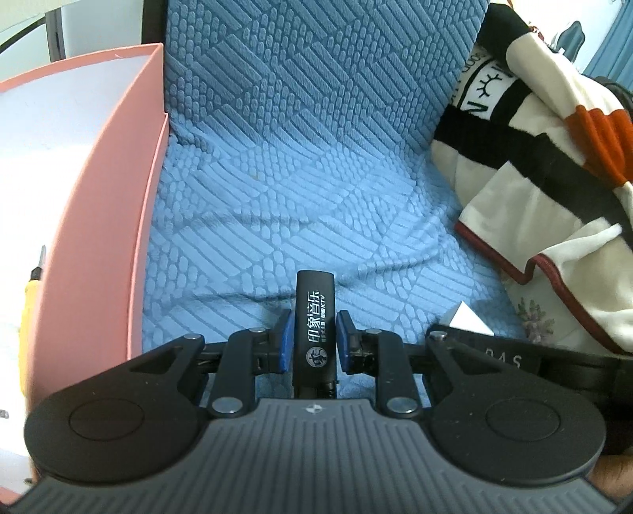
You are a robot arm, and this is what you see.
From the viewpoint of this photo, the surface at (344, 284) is 23.9 centimeters away.
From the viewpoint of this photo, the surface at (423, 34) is 26.4 centimeters away.
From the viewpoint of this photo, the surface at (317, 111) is 32.1 centimeters away.
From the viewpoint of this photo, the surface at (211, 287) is 21.1 centimeters away.
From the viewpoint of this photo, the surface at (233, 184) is 27.9 centimeters away.
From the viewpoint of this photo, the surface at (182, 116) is 28.3 centimeters away.
